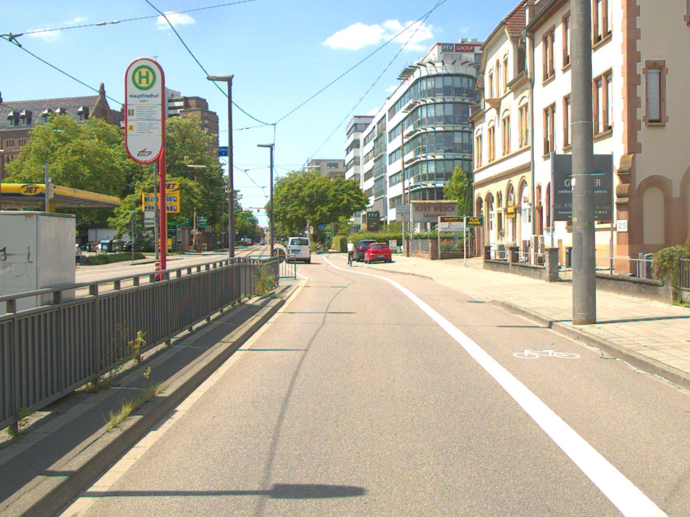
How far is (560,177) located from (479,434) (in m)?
22.1

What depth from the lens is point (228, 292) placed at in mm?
14948

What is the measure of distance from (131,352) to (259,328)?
6083mm

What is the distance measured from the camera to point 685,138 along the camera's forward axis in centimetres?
2675

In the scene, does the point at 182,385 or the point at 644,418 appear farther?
the point at 182,385

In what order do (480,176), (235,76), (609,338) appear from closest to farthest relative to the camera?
1. (609,338)
2. (235,76)
3. (480,176)

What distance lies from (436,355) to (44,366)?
5.57 meters

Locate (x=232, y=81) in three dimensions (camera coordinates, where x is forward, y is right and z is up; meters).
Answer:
(16.62, -2.37, 3.57)

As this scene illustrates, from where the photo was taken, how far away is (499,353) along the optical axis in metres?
10.6

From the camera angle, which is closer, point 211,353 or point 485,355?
point 211,353

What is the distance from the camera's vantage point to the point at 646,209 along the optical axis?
27018 millimetres

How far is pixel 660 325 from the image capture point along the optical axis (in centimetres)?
1250

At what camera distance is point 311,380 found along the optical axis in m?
8.52

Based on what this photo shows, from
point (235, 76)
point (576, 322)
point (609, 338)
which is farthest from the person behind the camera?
point (235, 76)

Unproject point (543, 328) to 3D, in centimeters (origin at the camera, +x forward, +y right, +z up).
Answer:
(1361, 347, -118)

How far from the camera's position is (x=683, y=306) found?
1502cm

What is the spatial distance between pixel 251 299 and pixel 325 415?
11.5 metres

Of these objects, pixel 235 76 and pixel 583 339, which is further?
pixel 235 76

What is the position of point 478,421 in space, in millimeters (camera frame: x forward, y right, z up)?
(6701, 1147, -1328)

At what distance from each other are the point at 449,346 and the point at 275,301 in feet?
24.0

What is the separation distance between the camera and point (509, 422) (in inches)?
263

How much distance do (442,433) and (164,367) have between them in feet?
11.8

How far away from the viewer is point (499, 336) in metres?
12.4
